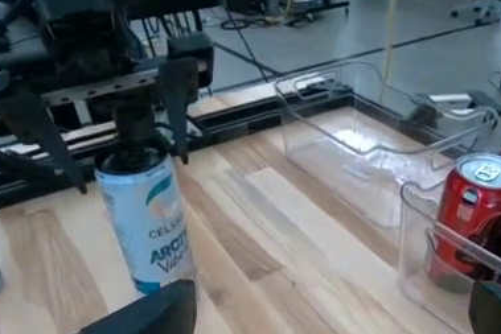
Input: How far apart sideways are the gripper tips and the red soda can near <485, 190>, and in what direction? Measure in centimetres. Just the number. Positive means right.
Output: 13.8
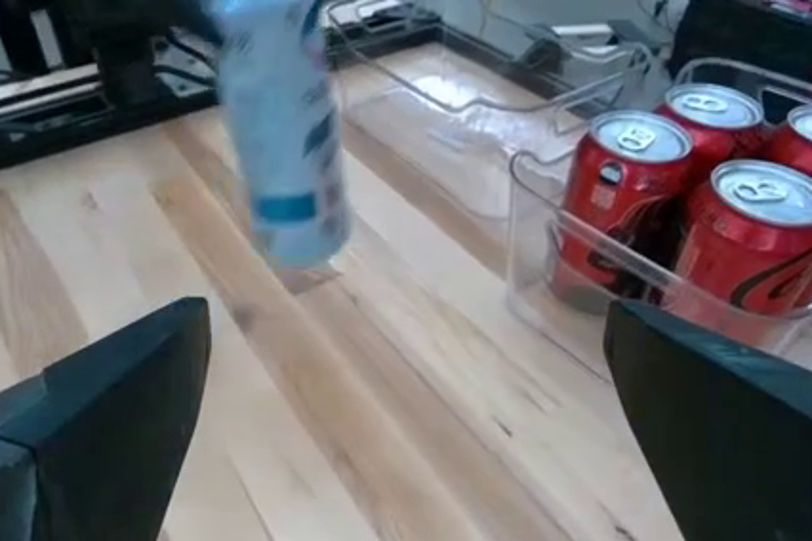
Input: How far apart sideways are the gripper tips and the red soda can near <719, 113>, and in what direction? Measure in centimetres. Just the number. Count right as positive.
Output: 20.8
